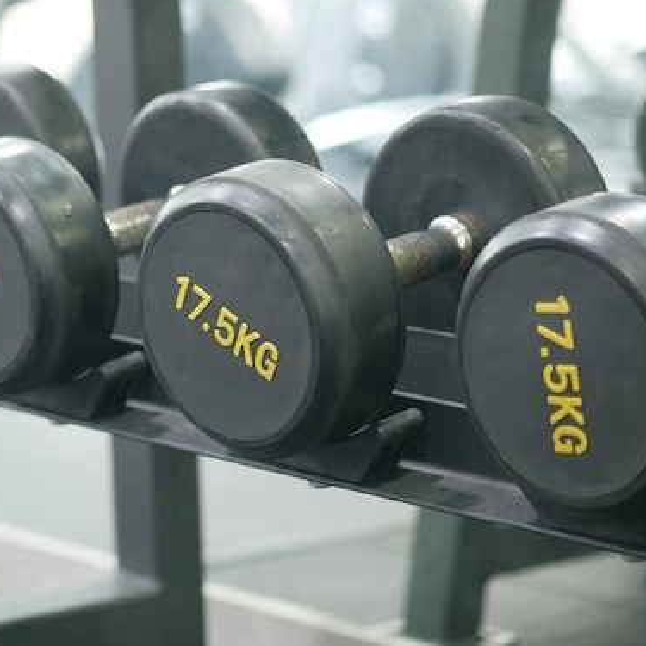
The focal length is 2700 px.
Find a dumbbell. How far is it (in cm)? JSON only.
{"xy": [331, 273], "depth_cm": 144.4}
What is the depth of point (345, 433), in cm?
147.4
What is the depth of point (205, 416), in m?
1.49
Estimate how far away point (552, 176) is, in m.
1.56
